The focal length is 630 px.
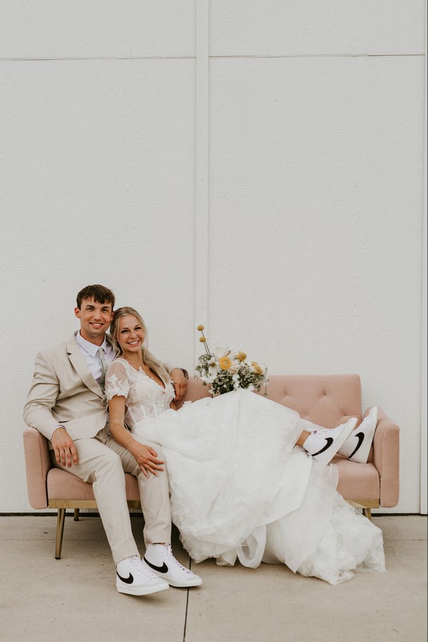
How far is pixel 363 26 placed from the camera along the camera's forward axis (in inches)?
156

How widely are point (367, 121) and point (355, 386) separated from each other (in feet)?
5.48

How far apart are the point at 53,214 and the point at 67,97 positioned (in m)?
0.75

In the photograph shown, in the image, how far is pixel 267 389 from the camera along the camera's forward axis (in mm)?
3807

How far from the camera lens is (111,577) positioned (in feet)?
9.87

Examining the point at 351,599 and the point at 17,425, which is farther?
the point at 17,425

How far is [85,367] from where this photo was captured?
341cm

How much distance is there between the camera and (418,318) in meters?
4.02

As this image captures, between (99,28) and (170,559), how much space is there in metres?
3.19

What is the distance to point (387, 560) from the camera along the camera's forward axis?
10.4 ft

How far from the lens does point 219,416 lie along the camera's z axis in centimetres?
325

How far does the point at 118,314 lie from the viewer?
3.55m

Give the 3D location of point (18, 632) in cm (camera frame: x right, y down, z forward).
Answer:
(-76, 122, 247)

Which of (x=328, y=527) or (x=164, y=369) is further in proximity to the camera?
(x=164, y=369)

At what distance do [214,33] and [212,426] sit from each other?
2.47 meters

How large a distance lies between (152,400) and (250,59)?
87.4 inches

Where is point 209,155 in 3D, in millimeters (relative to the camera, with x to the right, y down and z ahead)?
(-28, -1050, 3998)

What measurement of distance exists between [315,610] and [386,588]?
15.9 inches

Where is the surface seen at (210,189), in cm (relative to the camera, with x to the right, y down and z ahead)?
(-2, -83, 400)

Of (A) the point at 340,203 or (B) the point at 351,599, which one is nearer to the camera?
(B) the point at 351,599

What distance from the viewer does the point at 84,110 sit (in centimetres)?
400
